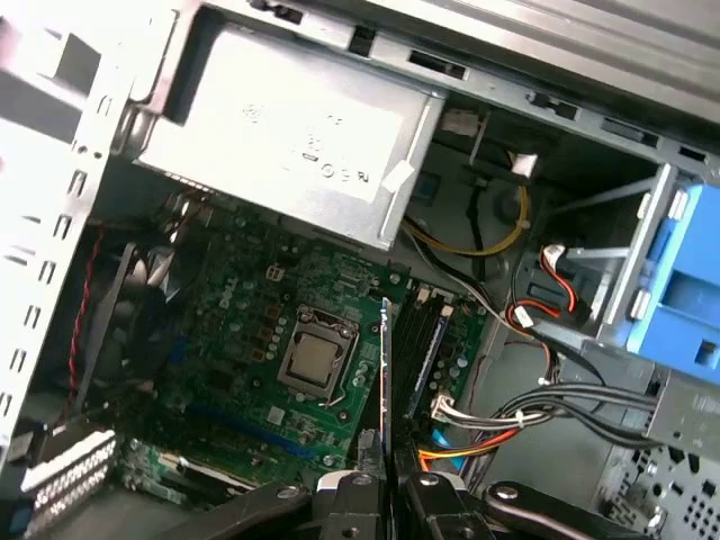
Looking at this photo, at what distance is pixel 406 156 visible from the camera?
212 mm

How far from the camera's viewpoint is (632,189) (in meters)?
0.233

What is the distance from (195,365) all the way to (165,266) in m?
0.118

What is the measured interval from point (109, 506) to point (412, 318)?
27.9 cm

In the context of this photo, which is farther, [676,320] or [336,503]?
[676,320]

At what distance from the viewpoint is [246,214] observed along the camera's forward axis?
36.6cm

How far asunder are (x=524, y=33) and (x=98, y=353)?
0.249 meters

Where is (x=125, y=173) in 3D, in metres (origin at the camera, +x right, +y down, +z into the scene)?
(-0.119, -0.052, 0.226)

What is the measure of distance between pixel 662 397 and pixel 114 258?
272 mm

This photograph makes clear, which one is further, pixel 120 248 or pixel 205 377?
pixel 205 377

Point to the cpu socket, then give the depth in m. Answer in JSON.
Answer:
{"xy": [313, 362], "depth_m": 0.354}

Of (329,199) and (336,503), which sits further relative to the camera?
(329,199)

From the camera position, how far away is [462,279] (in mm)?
350

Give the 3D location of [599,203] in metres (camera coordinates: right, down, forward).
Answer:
(0.147, -0.045, 0.270)

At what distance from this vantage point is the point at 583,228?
0.281 meters

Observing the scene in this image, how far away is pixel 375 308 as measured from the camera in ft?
1.170

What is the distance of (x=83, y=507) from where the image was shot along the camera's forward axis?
33.3 centimetres

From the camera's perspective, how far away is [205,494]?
1.185 ft
